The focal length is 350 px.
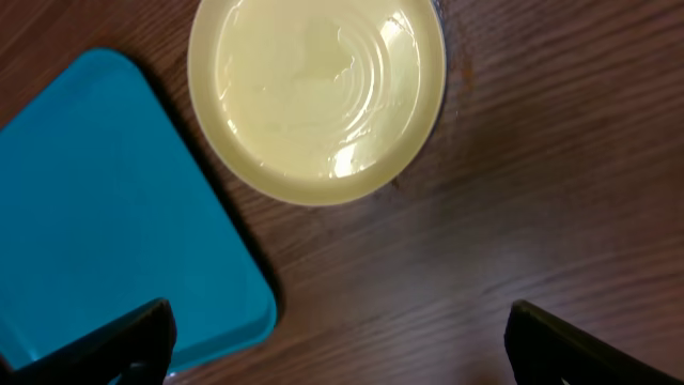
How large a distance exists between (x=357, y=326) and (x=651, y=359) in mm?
224

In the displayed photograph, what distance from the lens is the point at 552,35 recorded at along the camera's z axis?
222mm

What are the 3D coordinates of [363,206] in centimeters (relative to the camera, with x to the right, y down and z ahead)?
(2.0, 1.3, 28.5)

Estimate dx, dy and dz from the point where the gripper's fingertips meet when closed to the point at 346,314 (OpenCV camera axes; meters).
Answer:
(0.007, 0.078, 0.222)

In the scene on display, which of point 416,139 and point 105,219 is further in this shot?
point 105,219

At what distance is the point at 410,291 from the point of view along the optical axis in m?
0.294

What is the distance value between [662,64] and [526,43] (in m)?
0.079

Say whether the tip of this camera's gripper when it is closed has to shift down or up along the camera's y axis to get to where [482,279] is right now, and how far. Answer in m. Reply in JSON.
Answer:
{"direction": "down", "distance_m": 0.036}

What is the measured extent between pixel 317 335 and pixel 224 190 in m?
0.162

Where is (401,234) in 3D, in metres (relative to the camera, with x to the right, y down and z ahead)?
(0.051, 0.036, 0.283)

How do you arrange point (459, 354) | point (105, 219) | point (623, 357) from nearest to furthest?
point (623, 357), point (459, 354), point (105, 219)

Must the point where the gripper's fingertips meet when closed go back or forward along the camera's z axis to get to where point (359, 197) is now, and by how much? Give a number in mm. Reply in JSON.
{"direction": "forward", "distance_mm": 168}

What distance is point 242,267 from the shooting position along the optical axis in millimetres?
333

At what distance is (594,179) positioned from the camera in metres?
0.237

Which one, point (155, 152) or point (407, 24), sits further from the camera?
point (155, 152)

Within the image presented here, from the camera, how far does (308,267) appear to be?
0.314 metres

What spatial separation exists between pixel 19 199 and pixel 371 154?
0.405m

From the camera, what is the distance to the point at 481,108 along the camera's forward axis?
244 mm

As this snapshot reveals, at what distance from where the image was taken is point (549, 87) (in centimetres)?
23.0

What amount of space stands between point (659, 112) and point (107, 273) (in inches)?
20.09

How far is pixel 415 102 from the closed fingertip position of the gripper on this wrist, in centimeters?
18.6

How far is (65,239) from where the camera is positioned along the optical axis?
15.17 inches

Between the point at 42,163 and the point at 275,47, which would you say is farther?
the point at 42,163

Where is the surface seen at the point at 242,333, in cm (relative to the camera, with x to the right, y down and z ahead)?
(-9.7, 14.2, 34.6)

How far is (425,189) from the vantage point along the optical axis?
0.269m

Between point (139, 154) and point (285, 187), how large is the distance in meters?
0.160

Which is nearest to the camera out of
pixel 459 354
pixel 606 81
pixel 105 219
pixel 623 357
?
pixel 623 357
